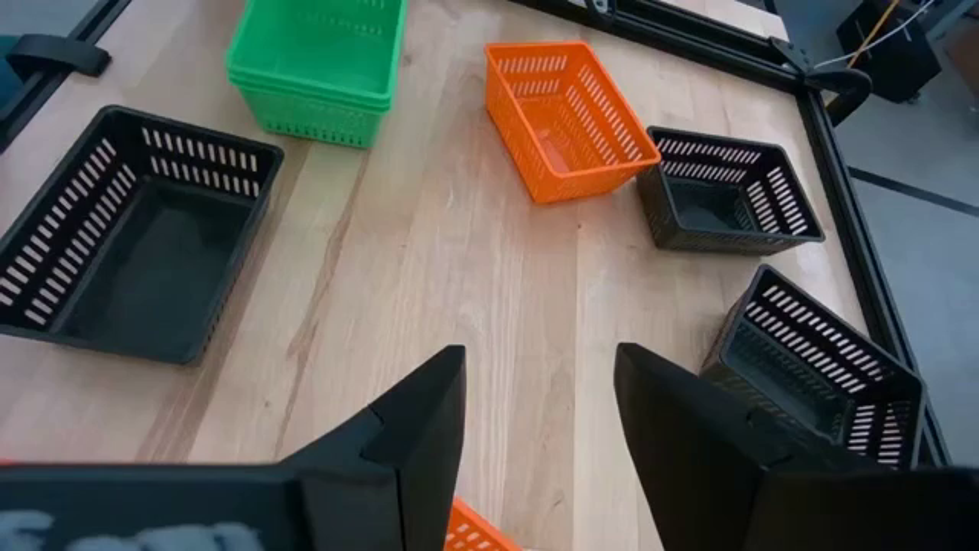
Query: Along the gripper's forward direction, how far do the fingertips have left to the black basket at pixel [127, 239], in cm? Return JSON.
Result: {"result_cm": 21.8}
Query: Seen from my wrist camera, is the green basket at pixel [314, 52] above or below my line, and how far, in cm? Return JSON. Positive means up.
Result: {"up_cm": 9.2}
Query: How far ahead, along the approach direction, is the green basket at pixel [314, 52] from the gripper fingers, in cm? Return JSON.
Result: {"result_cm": 39.7}
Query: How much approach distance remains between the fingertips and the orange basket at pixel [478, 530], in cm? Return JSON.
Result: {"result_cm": 10.1}
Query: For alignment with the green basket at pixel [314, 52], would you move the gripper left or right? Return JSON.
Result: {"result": "left"}
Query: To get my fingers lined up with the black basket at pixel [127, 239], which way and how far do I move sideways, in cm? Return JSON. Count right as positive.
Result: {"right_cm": -25.3}
